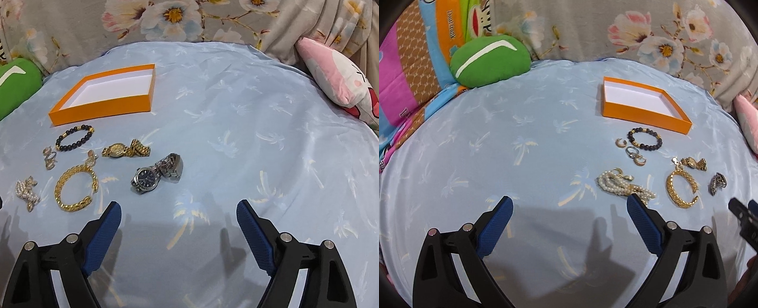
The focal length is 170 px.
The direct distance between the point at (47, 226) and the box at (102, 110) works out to 204 mm.
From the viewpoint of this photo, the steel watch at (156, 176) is 172 mm away.
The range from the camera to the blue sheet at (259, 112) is 282 mm.
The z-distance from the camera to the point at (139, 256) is 117 mm.
